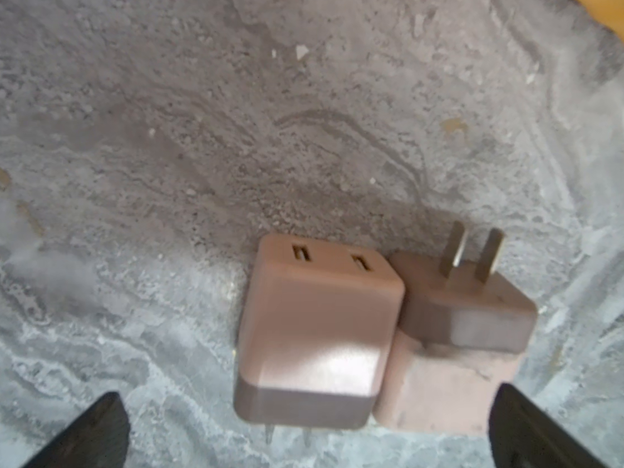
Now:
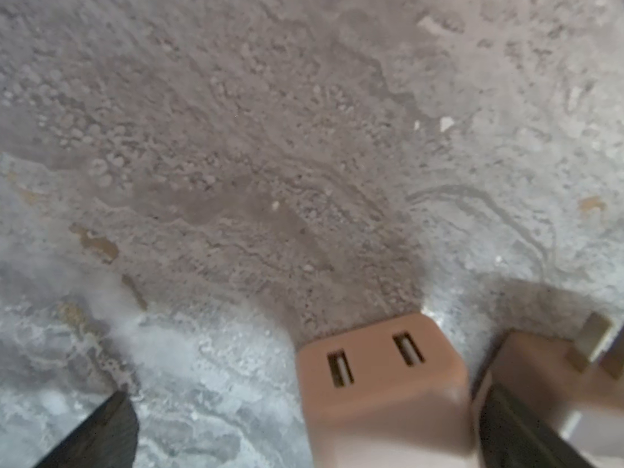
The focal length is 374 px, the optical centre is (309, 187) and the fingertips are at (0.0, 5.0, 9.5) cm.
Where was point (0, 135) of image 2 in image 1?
out of view
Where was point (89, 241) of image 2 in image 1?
out of view
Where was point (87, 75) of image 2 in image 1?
out of view
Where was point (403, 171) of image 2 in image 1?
[267, 97]
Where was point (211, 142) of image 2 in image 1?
[84, 73]
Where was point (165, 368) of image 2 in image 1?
[67, 292]
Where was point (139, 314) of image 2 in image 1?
[37, 239]
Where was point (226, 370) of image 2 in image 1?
[126, 294]
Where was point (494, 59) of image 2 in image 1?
out of view
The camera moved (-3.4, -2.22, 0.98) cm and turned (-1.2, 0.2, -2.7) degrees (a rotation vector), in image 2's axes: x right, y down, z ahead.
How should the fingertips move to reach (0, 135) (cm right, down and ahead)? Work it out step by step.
Match in image 1: out of view, so can't triangulate
Depth ≈ 7.8 cm
Right of the camera = (x − centre x) × depth ÷ focal length = (0 − 309) × 7.8 ÷ 374 = -6.4 cm
Down from the camera = (y − centre y) × depth ÷ focal length = (135 − 187) × 7.8 ÷ 374 = -1.1 cm
From the fingertips = (right, down, depth) − fingertips = (-6.4, -1.1, 7.8) − (0.0, 5.0, 9.5) = (-6.4, -6.1, -1.7) cm
Between the fingers? no
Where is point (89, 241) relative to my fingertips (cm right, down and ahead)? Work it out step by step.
Match in image 1: out of view, so can't triangulate
Depth ≈ 8.7 cm
Right of the camera = (x − centre x) × depth ÷ focal length = (89 − 309) × 8.7 ÷ 374 = -5.1 cm
Down from the camera = (y − centre y) × depth ÷ focal length = (241 − 187) × 8.7 ÷ 374 = 1.3 cm
From the fingertips = (right, down, depth) − fingertips = (-5.1, 1.3, 8.7) − (0.0, 5.0, 9.5) = (-5.1, -3.7, -0.8) cm
Between the fingers? no
